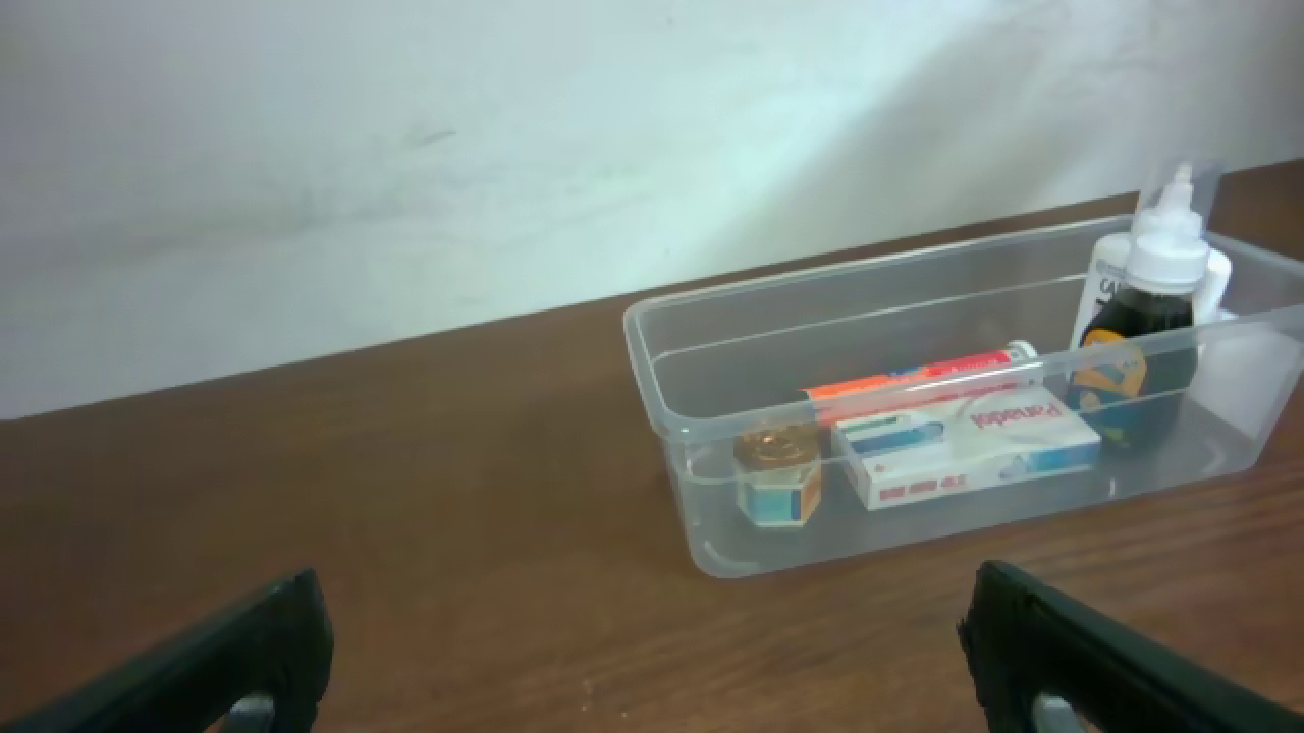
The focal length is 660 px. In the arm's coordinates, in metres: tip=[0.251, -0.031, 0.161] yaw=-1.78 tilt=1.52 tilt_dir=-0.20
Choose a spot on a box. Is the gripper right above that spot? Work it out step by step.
Box: at (944, 448)
Going straight down, the gripper lands: below the image
Gap right in the image ≈ 0.117 m
Gap up in the image ≈ 0.177 m
Image right, in the arm's axes = (cos(yaw), sin(yaw)) = (cos(-1.78), sin(-1.78)) = (-0.208, -0.978)
Image up, in the arm's axes = (-sin(yaw), cos(yaw)) = (0.978, -0.208)
Move = gap right · image right + gap up · image up = 0.117 · (-0.208, -0.978) + 0.177 · (0.978, -0.208) = (0.149, -0.151) m
New position = tip + move = (0.251, -0.031) + (0.149, -0.151) = (0.400, -0.182) m
Length of the move = √(0.149² + (-0.151)²) = 0.212 m
Lined up (within 0.02 m)? 0.212 ≥ 0.02, so no
